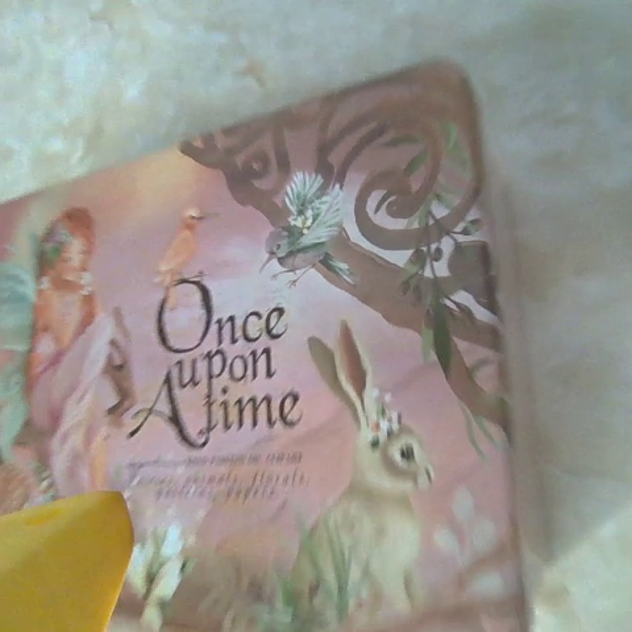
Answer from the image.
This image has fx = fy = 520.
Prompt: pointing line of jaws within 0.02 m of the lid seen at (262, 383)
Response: No.

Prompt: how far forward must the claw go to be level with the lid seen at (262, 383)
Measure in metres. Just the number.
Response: 0.073

